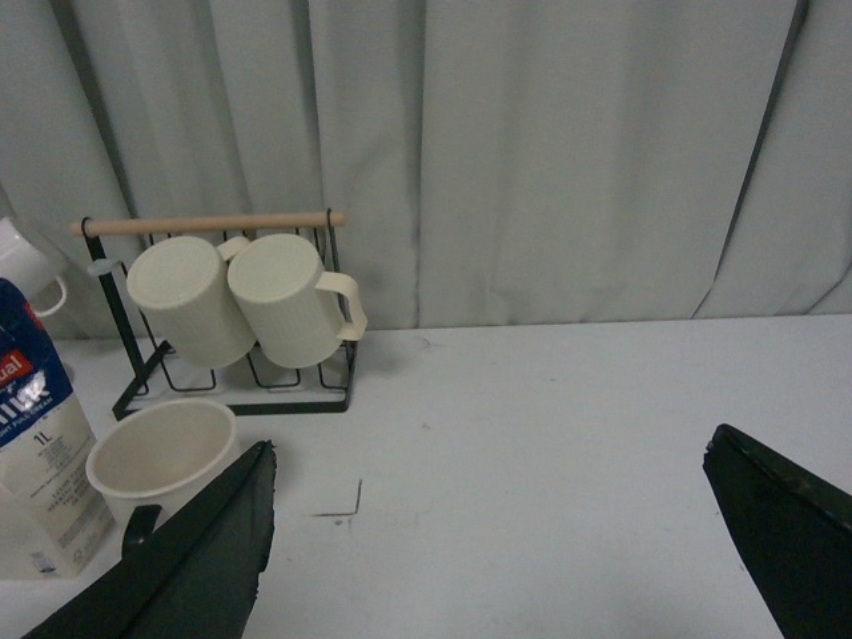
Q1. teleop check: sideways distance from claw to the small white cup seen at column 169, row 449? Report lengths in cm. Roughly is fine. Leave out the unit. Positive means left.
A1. +20

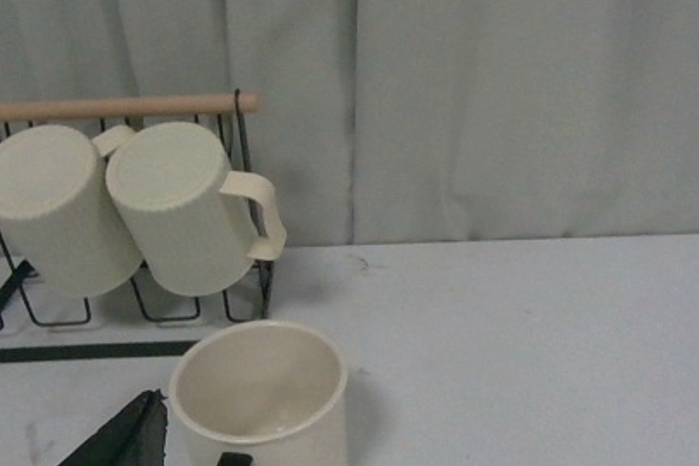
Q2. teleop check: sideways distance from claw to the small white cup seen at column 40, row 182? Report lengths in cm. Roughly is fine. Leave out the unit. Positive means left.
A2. +20

